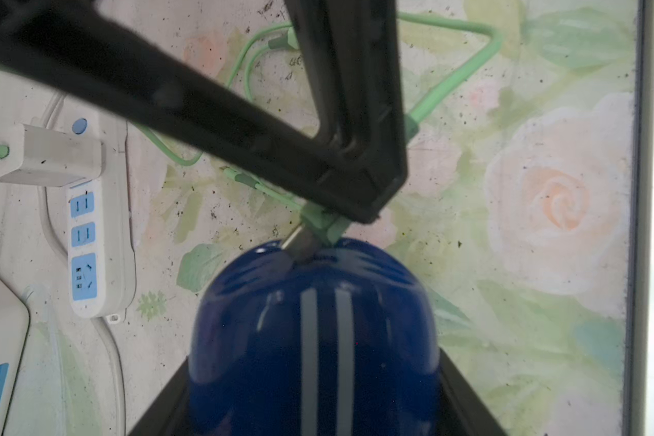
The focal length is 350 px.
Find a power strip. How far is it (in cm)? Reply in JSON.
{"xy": [99, 220], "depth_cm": 28.6}
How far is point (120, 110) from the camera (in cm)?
3.8
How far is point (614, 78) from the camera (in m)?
0.167
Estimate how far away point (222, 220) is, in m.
0.264
